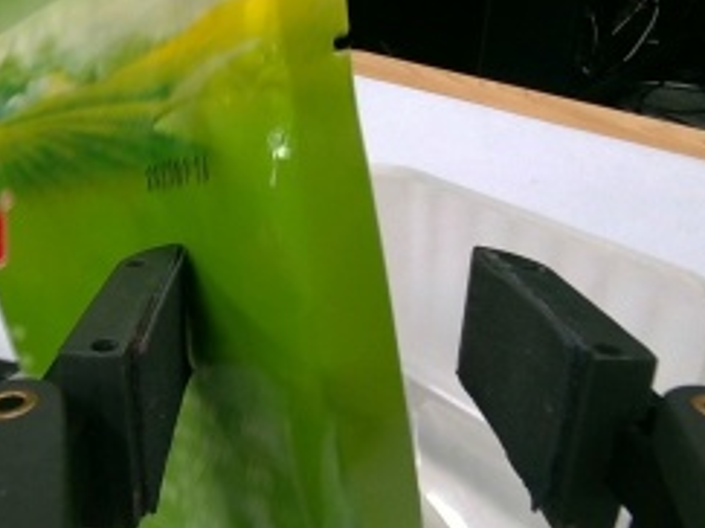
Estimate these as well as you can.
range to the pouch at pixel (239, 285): 9 centimetres
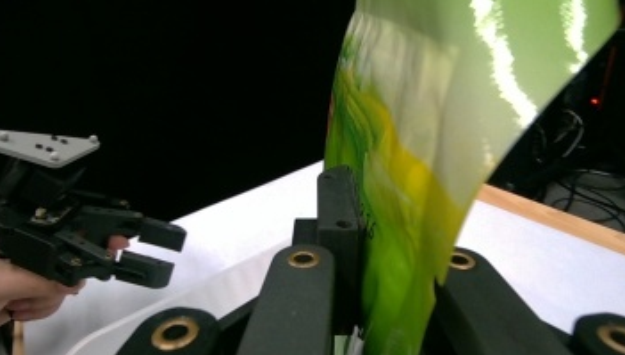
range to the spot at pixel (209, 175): 119 centimetres
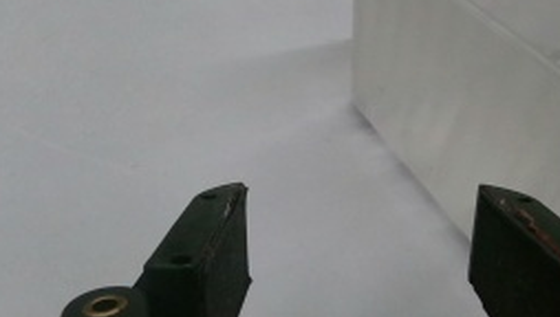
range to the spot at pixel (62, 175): 22 centimetres
